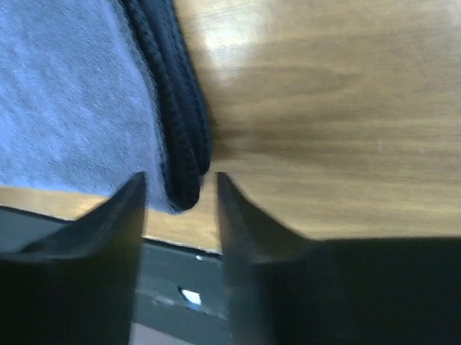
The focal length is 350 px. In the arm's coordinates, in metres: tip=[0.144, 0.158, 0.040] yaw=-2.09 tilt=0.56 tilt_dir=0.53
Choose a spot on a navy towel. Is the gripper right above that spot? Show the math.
Navy towel: pixel (37, 88)
Spot straight below the gripper: (188, 171)
Error right in the image ≈ -0.098 m
Error up in the image ≈ 0.014 m
Image right, in the arm's axes = (cos(yaw), sin(yaw)) = (cos(-2.09), sin(-2.09)) = (-0.496, -0.868)
Image up, in the arm's axes = (-sin(yaw), cos(yaw)) = (0.868, -0.496)
Move = error right × image right + error up × image up = -0.098 × (-0.496, -0.868) + 0.014 × (0.868, -0.496) = (0.061, 0.078) m
New position = tip + move = (0.144, 0.158) + (0.061, 0.078) = (0.205, 0.236) m
Distance to move = √(0.061² + 0.078²) = 0.099 m
Lined up (within 0.02 m)? 0.099 ≥ 0.02, so no
